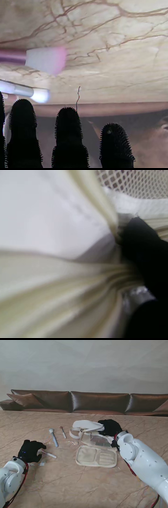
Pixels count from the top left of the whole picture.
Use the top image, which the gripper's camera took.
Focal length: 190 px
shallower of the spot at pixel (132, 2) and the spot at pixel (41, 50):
The spot at pixel (132, 2)
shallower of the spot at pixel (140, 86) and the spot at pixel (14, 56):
The spot at pixel (14, 56)
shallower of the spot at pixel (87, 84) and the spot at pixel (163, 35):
The spot at pixel (163, 35)
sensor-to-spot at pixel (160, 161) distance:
466 mm
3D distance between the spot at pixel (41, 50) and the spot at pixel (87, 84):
147 mm
